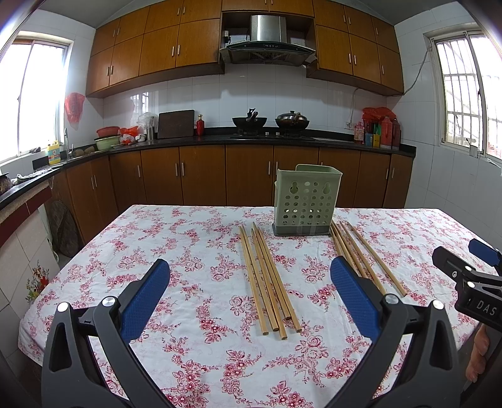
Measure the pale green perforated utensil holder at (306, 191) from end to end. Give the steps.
True span ≈ 15.4 cm
Endpoints: (305, 235), (309, 164)
Span in the image = √((309 − 305)² + (235 − 164)²) = 71 px
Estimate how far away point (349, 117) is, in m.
1.87
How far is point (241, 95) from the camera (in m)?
1.80
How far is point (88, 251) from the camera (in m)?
0.29
